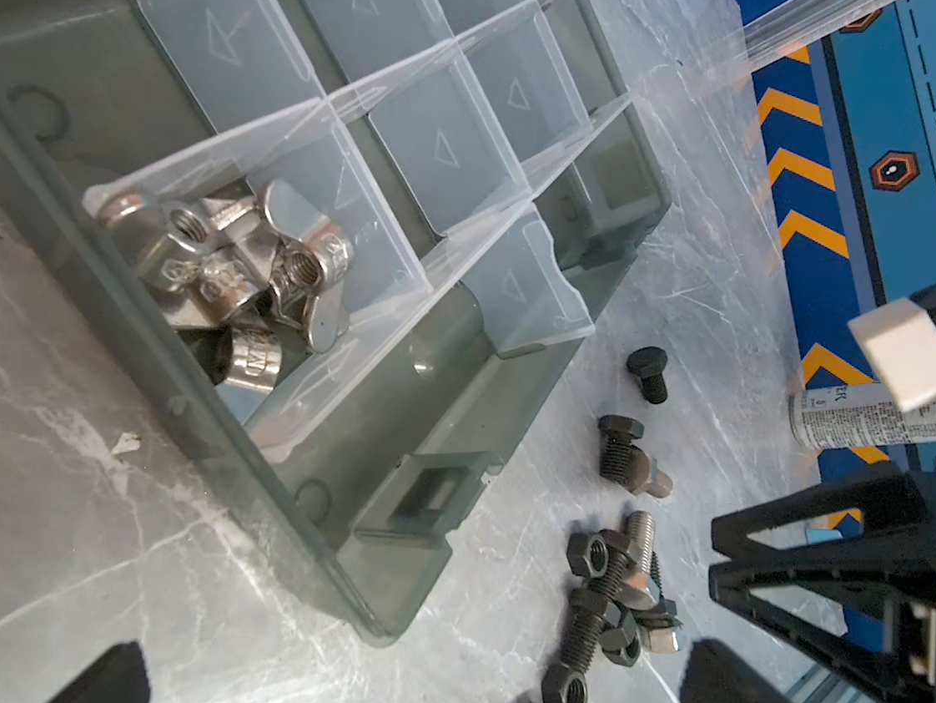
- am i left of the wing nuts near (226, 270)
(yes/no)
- no
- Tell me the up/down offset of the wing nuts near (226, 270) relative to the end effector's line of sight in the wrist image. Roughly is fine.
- up 3 cm
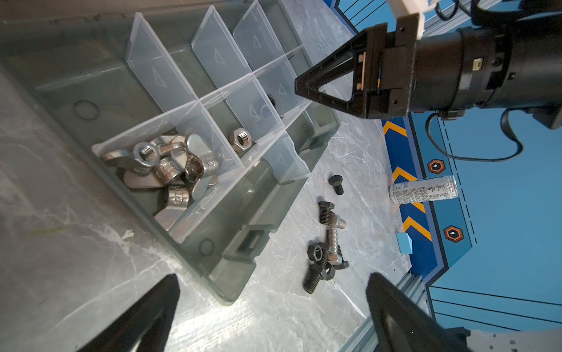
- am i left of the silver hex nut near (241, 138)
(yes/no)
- no
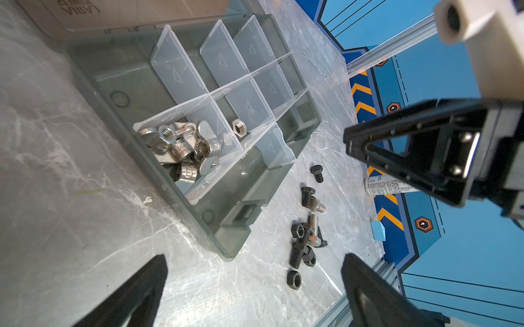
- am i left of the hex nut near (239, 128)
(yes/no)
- no
